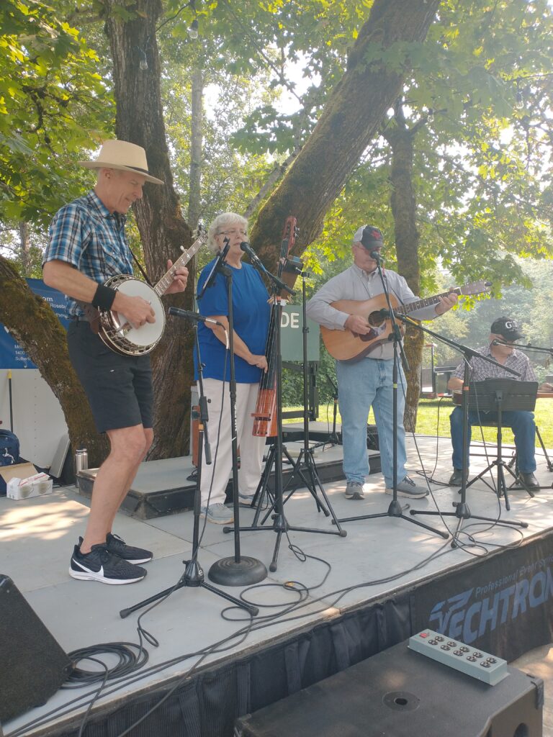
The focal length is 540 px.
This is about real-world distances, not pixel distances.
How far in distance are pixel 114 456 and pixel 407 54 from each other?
402cm

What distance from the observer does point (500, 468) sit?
4.04m

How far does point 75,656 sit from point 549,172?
10.5 metres

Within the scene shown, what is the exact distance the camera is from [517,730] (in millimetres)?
1735

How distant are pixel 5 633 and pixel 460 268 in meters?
10.2

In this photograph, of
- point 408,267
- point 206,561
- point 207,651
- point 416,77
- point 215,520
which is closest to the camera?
point 207,651

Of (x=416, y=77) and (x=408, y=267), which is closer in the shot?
(x=416, y=77)

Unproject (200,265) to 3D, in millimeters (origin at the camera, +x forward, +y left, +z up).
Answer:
(16641, 2340, 3160)

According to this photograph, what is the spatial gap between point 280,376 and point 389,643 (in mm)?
1380

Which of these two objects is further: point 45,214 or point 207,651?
point 45,214

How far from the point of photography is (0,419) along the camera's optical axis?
6.93 metres

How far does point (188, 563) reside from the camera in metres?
2.44

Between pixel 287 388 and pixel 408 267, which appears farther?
pixel 287 388

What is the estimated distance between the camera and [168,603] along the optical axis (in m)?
2.33

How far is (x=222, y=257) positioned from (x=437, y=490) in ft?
9.59

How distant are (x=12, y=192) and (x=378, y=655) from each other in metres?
6.62

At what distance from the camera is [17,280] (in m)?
5.46

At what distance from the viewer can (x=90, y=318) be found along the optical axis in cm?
248

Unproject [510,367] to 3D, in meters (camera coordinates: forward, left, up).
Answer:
(4.71, -2.05, 0.01)

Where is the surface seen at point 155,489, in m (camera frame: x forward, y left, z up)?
(3.78, 0.84, -0.85)

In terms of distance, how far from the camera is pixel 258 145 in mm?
7102

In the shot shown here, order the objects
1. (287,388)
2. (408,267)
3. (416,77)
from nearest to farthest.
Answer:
(416,77)
(408,267)
(287,388)

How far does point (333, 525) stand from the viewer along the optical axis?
3473 millimetres
